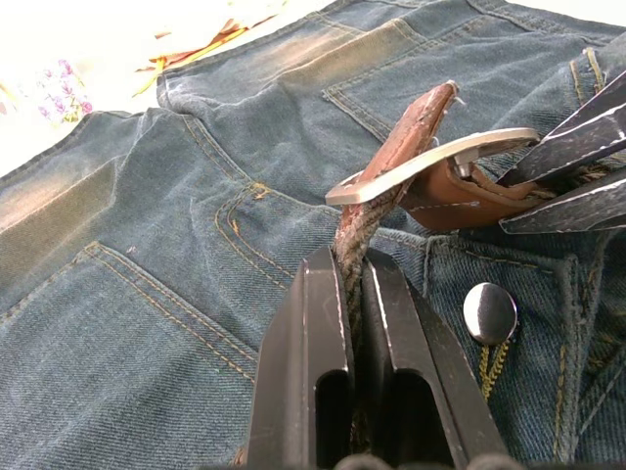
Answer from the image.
Prompt: Not the length, the width: how wide is the metal button (mm)? Digits only.
Response: 14

Prompt: I'd like the distance from the camera to the metal button. Measure in mm. Digits only.
Response: 100

Prompt: Not the pixel distance, the real one: how far is the buckle from the metal button (mm)? Digits only.
Response: 47

Prompt: What's the depth to the braided belt (mm)? Digits only.
Response: 77

